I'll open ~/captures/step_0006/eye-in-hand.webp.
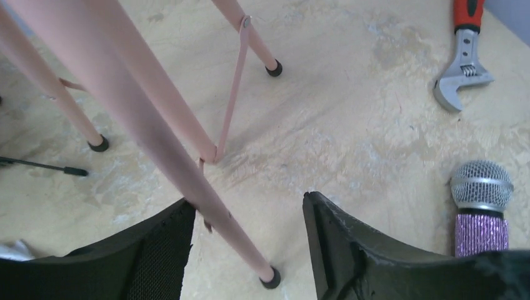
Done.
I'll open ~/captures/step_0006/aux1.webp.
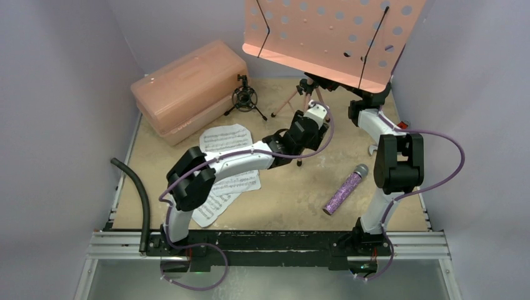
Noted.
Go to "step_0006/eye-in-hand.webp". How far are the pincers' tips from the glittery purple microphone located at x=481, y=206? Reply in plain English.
Distance from the fingertips to the glittery purple microphone located at x=481, y=206: 0.237m.
